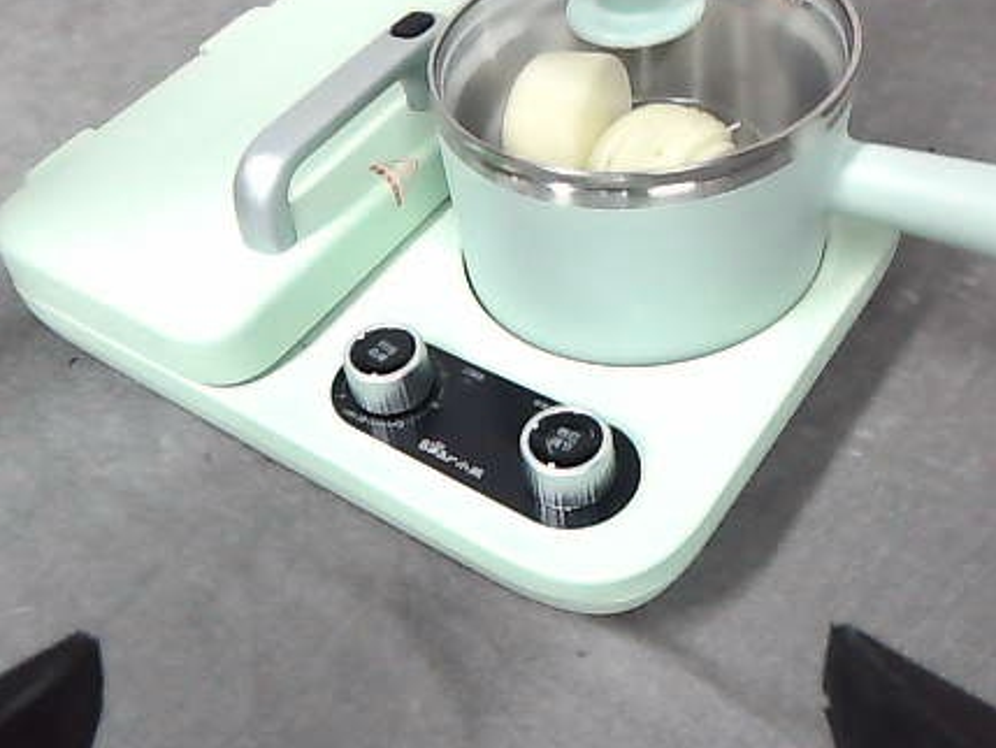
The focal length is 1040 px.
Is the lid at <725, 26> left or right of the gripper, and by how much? 10.1 cm right.
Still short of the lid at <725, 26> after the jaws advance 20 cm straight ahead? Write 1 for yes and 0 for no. 1
